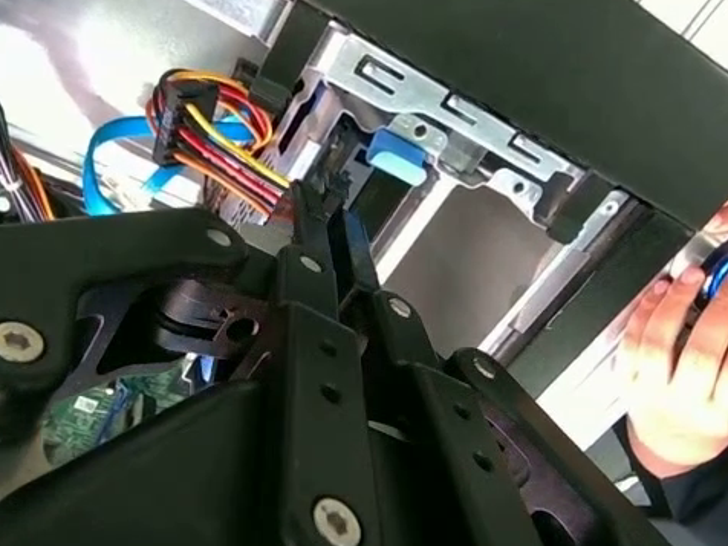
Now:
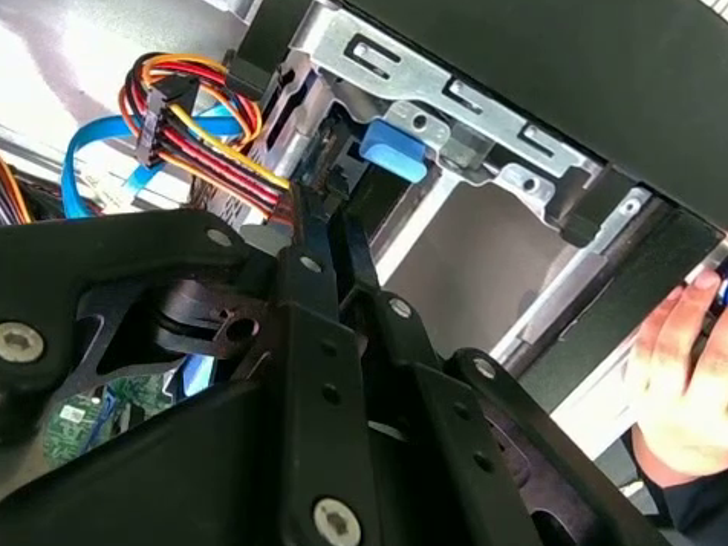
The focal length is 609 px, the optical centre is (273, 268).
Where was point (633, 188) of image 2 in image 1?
[612, 191]
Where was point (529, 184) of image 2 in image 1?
[519, 187]
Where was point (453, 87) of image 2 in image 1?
[450, 102]
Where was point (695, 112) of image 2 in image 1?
[665, 123]
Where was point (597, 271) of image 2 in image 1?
[580, 266]
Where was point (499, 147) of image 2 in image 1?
[491, 154]
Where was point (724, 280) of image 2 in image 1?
[708, 276]
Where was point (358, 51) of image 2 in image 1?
[367, 70]
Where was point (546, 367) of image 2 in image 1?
[535, 354]
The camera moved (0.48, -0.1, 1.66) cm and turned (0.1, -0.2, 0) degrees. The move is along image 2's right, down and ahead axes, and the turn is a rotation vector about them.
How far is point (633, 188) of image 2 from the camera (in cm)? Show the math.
In image 1: (612, 191)
Lens distortion: small
Corrected for the turn = (612, 191) rotated by (-0.1, 0.2, 0) degrees = (615, 192)
Parallax in x = 615 - 633 = -18 px
Pixels from centre = 615 - 273 = 342 px
Depth = (focal length · move right - pixels from centre · move ahead) / parallax = (609 · 0.48 - 342 · 1.66) / (-18) = (292.32 - 567.72) / (-18) = -275.4 / (-18) = 15.3 cm
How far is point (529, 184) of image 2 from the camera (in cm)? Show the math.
In image 1: (519, 187)
Lens distortion: small
Corrected for the turn = (519, 187) rotated by (-0.1, 0.2, 0) degrees = (521, 188)
Parallax in x = 521 - 529 = -8 px, too small to triangulate
Estimated depth ≈ 15.6 cm
